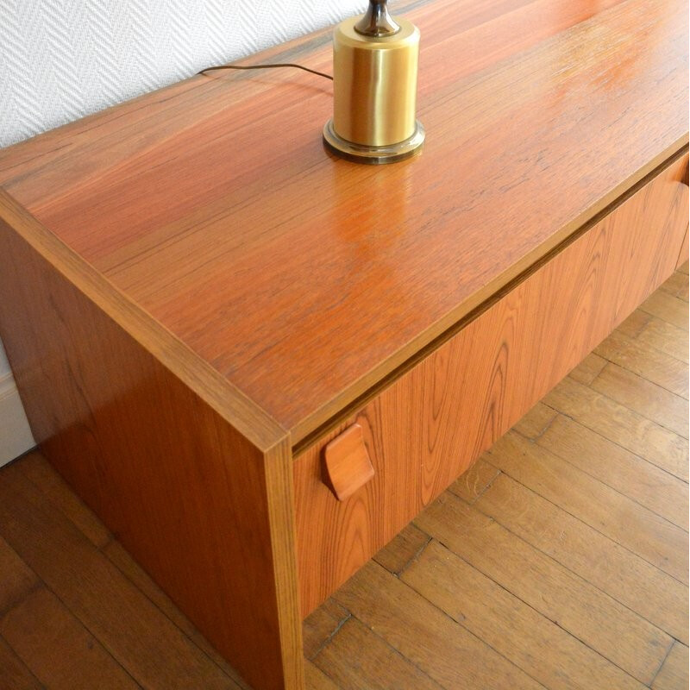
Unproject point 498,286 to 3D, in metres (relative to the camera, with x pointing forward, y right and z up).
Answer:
(0.76, 0.15, 0.06)

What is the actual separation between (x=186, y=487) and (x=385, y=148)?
425 millimetres

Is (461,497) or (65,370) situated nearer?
(65,370)

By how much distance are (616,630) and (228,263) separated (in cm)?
66

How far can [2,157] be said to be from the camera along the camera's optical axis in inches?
35.1

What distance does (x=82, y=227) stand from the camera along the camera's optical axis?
78 centimetres

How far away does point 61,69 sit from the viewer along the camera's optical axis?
94 centimetres

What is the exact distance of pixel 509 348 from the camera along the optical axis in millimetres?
883

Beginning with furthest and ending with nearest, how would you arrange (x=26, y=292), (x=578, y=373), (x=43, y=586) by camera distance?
(x=578, y=373) → (x=43, y=586) → (x=26, y=292)

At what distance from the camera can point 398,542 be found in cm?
106

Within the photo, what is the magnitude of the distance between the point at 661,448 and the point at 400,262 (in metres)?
0.66

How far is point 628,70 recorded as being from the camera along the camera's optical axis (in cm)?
106

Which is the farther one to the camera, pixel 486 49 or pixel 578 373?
pixel 578 373

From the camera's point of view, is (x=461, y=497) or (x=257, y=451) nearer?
(x=257, y=451)

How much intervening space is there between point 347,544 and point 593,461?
522 mm

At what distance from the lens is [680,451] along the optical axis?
3.90 ft

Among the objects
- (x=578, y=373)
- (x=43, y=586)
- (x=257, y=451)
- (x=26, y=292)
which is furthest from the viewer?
(x=578, y=373)

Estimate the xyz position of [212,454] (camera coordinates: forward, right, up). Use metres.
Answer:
(0.66, -0.11, -0.09)

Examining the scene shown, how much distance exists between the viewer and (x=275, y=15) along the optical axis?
1137 millimetres

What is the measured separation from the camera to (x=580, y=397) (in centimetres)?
127

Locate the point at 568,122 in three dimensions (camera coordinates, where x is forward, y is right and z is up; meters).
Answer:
(0.95, 0.27, 0.27)

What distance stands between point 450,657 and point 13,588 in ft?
1.82

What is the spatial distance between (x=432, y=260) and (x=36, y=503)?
2.27 ft
